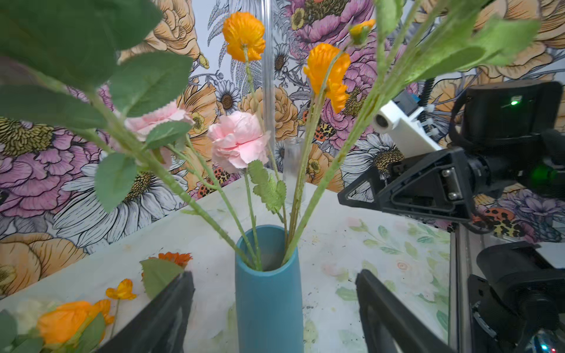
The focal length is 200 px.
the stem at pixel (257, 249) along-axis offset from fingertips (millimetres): 120
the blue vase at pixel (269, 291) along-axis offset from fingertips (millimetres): 67
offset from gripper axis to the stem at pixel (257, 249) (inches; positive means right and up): (-0.8, -4.2)
